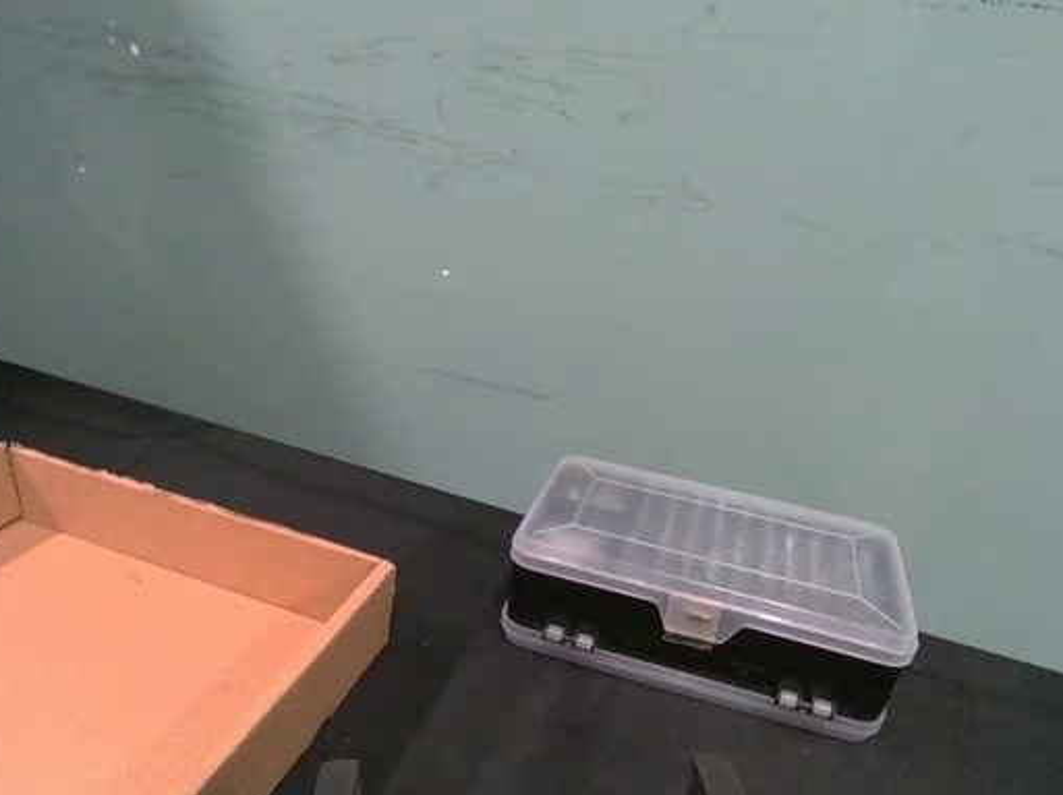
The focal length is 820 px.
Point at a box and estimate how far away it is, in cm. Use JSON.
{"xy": [744, 601], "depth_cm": 30.8}
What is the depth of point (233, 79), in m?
0.70
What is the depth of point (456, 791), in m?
0.28
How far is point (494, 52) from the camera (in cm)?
60.1
